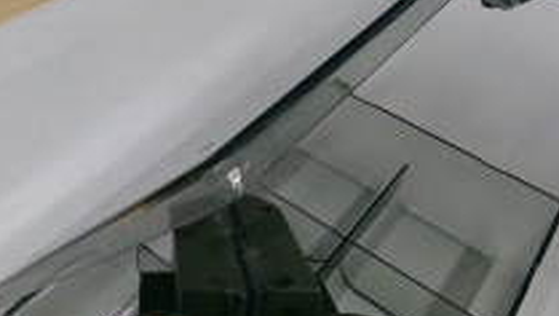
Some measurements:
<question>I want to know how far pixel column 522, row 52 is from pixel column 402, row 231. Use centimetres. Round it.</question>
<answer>20 centimetres</answer>
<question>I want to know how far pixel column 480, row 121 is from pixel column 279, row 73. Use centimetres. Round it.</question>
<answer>12 centimetres</answer>
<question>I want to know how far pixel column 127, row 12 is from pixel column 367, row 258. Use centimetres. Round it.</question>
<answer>22 centimetres</answer>
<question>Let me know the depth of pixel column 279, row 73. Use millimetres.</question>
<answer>360 millimetres</answer>
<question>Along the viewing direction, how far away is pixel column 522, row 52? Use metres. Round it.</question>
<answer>0.43 metres</answer>
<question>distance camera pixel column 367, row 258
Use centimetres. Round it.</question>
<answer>27 centimetres</answer>
